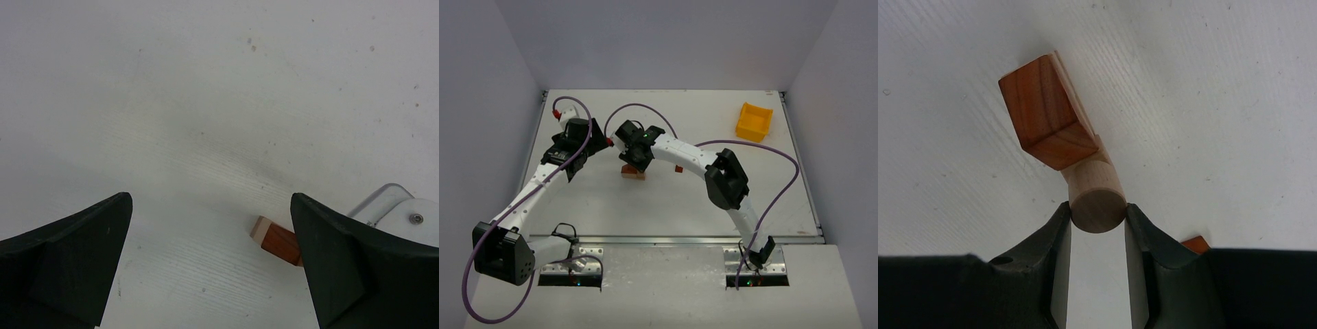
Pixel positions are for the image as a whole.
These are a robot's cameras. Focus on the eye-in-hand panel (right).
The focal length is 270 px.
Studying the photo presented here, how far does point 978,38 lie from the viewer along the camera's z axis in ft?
0.53

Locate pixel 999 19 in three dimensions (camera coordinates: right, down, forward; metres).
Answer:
(-0.061, -0.088, 0.158)

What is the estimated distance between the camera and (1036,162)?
0.20m

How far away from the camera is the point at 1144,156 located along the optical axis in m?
0.21

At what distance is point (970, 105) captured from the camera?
17.8 centimetres

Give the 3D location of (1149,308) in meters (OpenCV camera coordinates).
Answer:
(0.011, 0.032, 0.062)

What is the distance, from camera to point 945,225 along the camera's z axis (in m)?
0.22

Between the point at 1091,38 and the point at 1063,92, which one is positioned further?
the point at 1091,38

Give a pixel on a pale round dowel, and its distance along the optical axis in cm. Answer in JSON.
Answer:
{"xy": [1096, 187], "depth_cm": 13.0}

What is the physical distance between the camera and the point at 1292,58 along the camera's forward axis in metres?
0.19

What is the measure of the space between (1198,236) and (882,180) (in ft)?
0.87

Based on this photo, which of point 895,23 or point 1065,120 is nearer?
point 1065,120

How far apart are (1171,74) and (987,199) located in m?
0.17

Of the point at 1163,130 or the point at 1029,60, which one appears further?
the point at 1163,130

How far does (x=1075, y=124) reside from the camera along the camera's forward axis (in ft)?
0.40

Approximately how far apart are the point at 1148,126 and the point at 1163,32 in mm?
64

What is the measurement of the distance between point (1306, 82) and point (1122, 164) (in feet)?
0.50

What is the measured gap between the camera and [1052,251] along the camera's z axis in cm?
8.1
